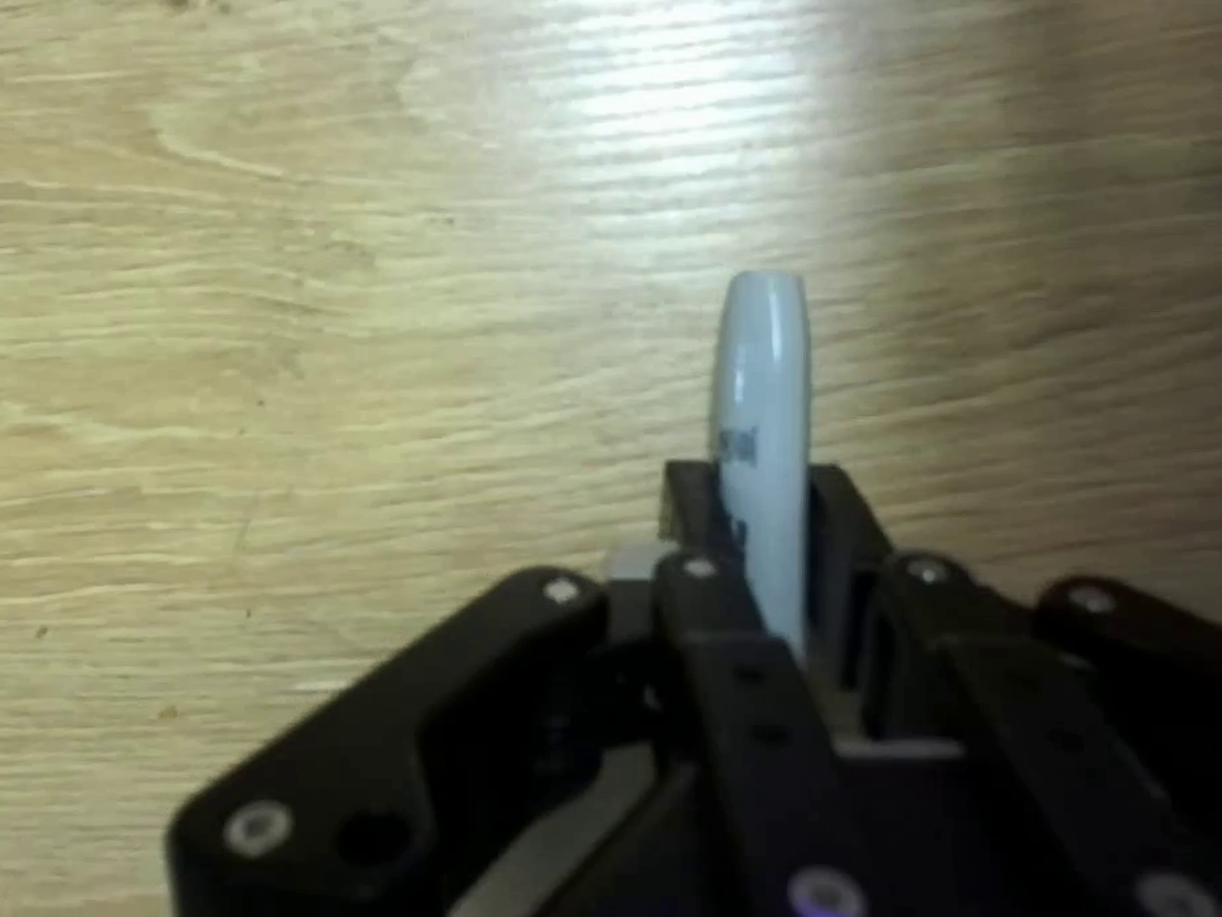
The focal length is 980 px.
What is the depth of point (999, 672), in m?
0.10
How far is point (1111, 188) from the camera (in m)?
0.17
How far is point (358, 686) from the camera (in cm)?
10.6
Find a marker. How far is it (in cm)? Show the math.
Position in the image: (765, 382)
Edge pixels: (719, 468), (807, 468)
Apparent size = 807 − 719 = 88 px
True size ≈ 1.4 cm
Depth = focal length × true size ÷ apparent size = 980 × 1.4 ÷ 88 = 15.6 cm
